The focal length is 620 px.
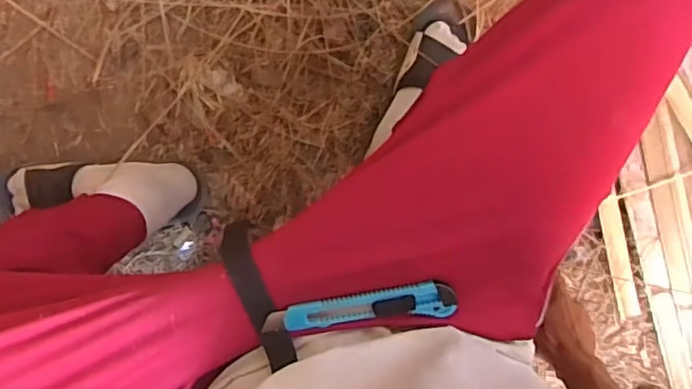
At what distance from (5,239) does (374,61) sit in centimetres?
49.6

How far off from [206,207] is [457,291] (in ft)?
1.470

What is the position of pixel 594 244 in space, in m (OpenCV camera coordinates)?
(0.358, 0.073, 0.889)

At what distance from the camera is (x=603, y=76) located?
43.4 centimetres

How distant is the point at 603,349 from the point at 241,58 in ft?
2.195

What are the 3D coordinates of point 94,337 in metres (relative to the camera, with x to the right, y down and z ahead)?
(-0.199, 0.113, 0.488)

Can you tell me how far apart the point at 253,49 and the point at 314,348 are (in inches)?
17.49

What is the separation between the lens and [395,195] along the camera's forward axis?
488 mm

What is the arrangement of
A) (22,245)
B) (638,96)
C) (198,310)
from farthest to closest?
(22,245) → (198,310) → (638,96)

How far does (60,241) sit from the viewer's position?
0.647 m

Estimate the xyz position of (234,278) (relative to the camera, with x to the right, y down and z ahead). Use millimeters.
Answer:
(-90, 68, 499)

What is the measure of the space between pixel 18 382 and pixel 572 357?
22.30 inches

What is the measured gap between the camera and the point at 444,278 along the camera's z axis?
0.512 meters

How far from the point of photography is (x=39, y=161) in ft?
2.704

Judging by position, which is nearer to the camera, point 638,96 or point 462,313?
point 638,96

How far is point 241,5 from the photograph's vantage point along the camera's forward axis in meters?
0.790

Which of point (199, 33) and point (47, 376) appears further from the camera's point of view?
point (199, 33)

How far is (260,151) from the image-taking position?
0.849 meters

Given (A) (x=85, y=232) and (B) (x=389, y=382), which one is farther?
(A) (x=85, y=232)

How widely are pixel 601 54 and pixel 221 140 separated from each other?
0.540m

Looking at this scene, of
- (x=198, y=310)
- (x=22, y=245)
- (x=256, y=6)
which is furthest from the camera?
(x=256, y=6)

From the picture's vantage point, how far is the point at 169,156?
2.751 ft

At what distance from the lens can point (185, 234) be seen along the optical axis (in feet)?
2.792
